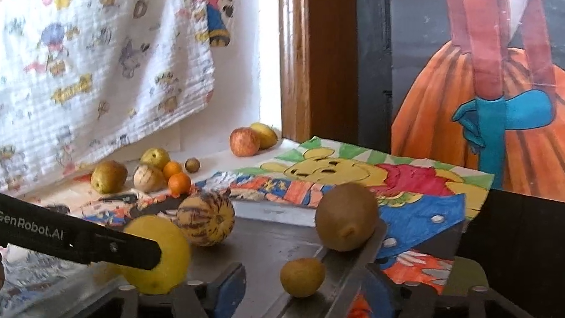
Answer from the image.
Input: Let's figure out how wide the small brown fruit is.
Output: ~1.1in
